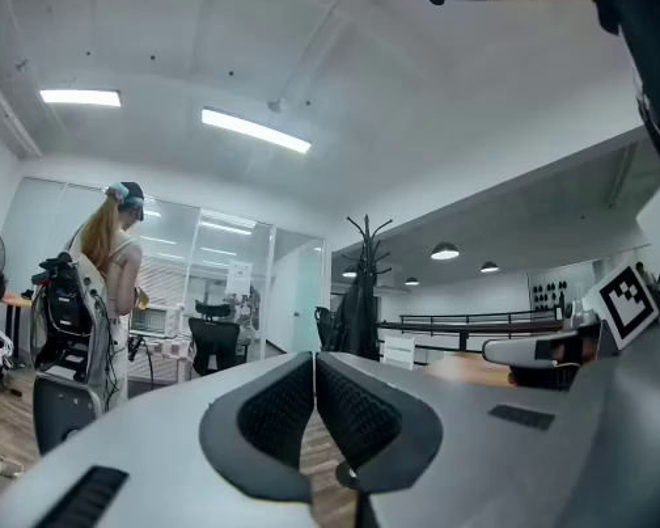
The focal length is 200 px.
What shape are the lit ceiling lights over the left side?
Long rectangles
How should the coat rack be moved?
Hold the pole and keep it upright
In three-dimensional space, how far apart are the spot near 356,313 and point 187,119? Say it as you would aloud.
ten feet
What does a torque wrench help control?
How tightly a bolt is turned
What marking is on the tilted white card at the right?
A black-and-white square marker
